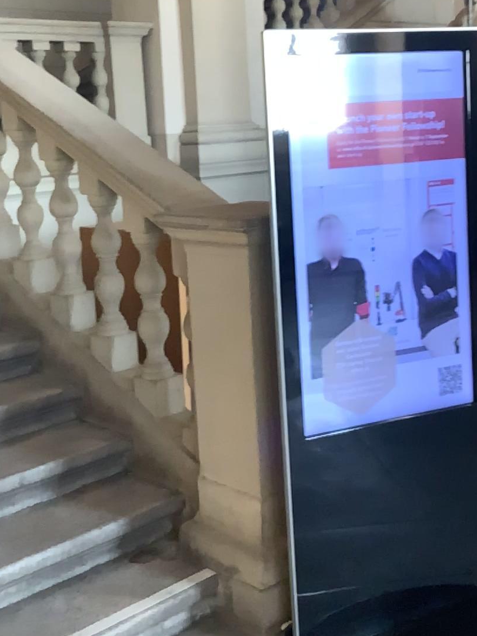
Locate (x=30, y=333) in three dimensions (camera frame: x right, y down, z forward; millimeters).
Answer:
(-895, 67, 4068)

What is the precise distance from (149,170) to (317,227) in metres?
0.82

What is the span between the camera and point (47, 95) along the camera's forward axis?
3.74 m

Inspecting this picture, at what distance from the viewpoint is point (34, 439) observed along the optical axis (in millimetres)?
3541

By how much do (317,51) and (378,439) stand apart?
118 cm

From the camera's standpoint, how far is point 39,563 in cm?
302

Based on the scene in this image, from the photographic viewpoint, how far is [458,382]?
305 centimetres

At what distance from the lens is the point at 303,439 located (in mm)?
2790

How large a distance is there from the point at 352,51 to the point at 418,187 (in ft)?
1.55

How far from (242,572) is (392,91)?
1558 mm

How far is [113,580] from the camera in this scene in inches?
122

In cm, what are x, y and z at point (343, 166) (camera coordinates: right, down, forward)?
(31, -44, 272)

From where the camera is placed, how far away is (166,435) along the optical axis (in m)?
3.47

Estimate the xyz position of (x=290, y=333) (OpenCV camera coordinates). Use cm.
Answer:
(15, 4, 276)

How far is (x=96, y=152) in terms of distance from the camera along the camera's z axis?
3417 mm

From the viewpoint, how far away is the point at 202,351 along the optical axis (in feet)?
10.1
